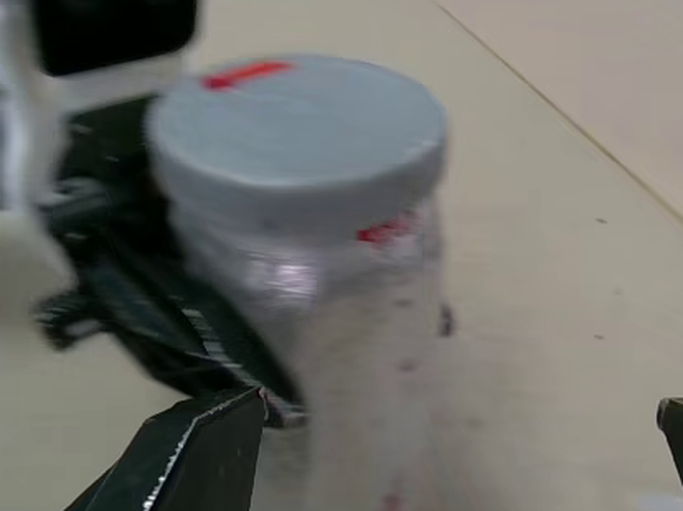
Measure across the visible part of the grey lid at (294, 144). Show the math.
Actual size: about 5.1 cm
Edge pixels: (147, 128), (442, 161)
Apparent size = sqrt((442 - 147)^2 + (161 - 128)^2) = 297 px
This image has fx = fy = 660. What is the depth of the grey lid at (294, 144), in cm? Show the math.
Distance from the camera = focal length * actual size / apparent size = 660 * 5.1 / 297 = 11.3 cm
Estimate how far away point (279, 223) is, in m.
0.107
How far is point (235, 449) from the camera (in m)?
0.086
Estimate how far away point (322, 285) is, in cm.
11.6
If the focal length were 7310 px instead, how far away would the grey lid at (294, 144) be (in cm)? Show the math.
Distance from the camera = focal length * actual size / apparent size = 7310 * 5.1 / 297 = 125.5 cm
